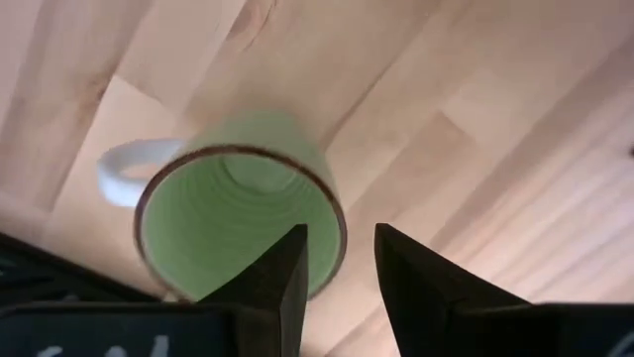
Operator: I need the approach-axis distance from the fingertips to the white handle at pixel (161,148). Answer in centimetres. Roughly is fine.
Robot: 11cm ahead.
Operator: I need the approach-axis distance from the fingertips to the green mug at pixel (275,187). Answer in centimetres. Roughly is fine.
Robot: 11cm ahead.
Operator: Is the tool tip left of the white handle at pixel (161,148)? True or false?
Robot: False
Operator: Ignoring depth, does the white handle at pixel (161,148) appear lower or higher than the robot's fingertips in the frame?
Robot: In the frame, the white handle at pixel (161,148) appears higher than the robot's fingertips.
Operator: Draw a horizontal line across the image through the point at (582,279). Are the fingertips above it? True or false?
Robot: True.
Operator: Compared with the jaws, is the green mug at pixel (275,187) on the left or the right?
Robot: That's left.
